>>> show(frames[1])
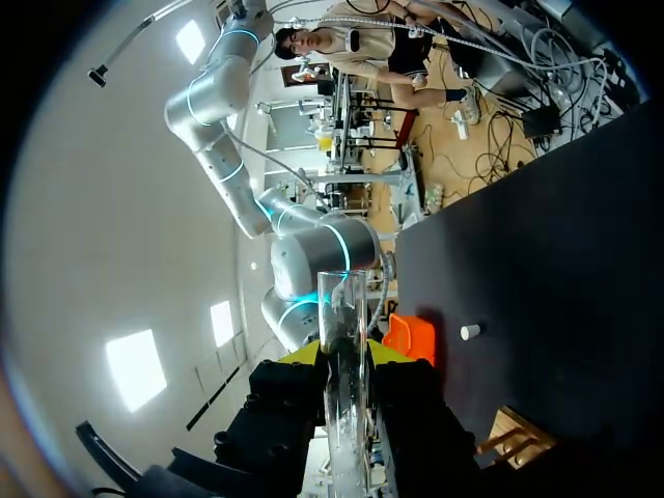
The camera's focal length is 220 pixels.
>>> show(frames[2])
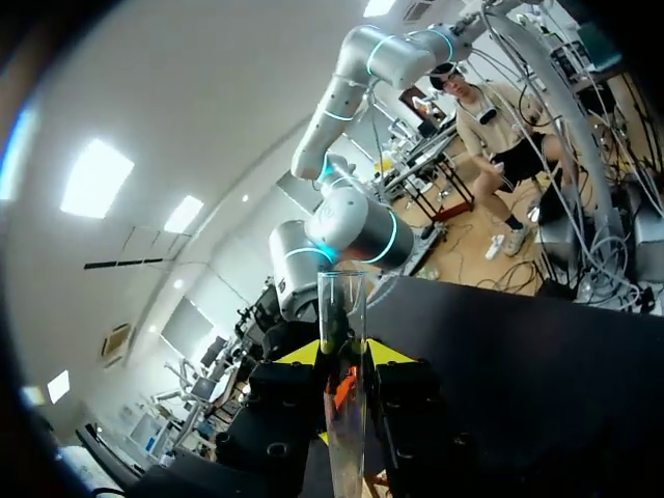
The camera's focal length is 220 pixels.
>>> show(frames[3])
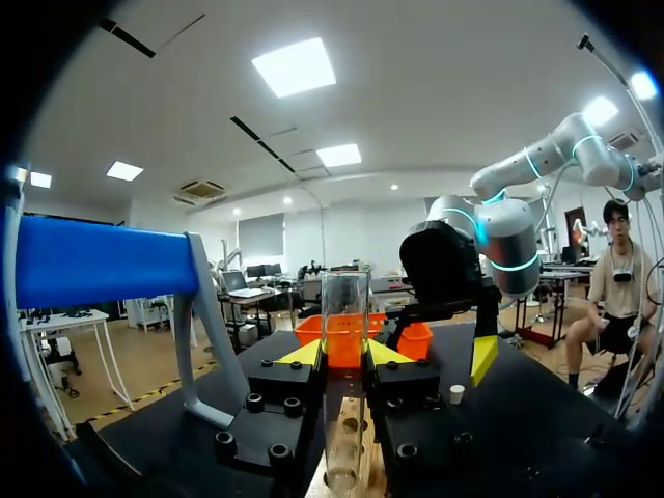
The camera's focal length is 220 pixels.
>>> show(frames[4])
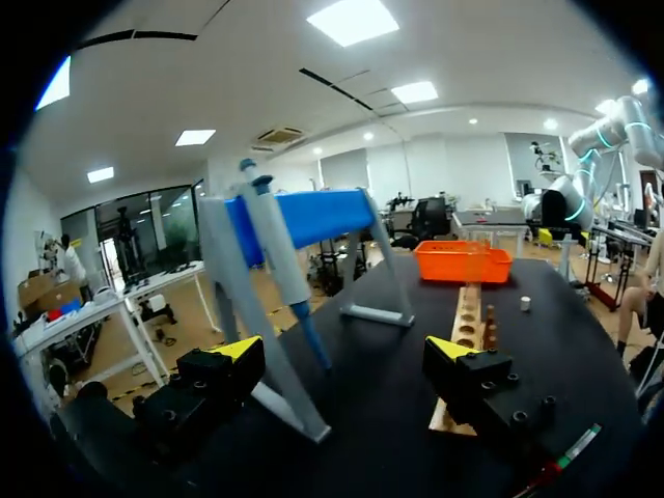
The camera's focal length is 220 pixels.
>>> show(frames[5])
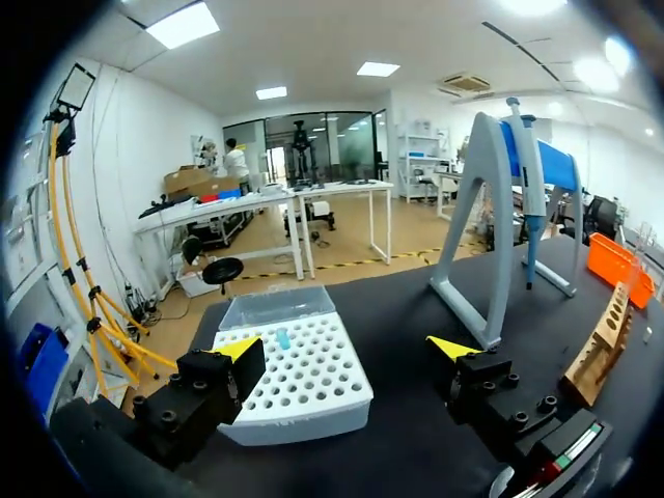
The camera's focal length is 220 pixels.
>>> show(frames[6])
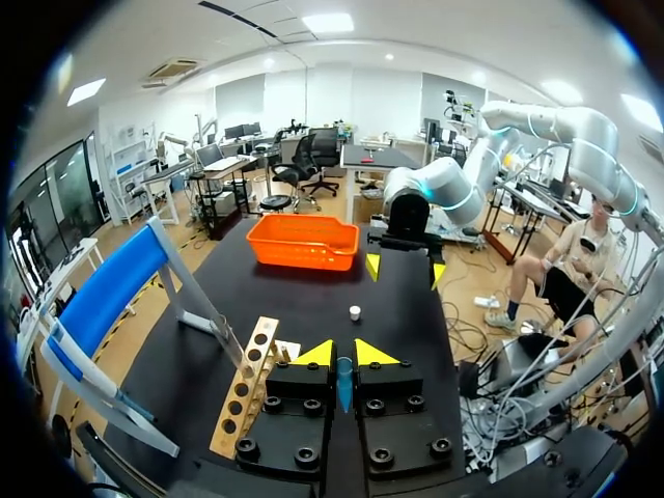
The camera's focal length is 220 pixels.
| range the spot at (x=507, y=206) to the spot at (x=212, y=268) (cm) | 465 |
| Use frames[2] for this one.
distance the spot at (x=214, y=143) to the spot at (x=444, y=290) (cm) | 272 |
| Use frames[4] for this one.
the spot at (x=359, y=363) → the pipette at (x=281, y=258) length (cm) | 23 |
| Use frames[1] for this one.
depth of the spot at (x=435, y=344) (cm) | 43 |
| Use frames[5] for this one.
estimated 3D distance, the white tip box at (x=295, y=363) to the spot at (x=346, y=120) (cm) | 602 |
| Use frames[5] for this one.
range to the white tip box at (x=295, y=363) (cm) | 16 |
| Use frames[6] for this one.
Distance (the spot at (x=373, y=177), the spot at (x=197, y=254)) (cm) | 305 |
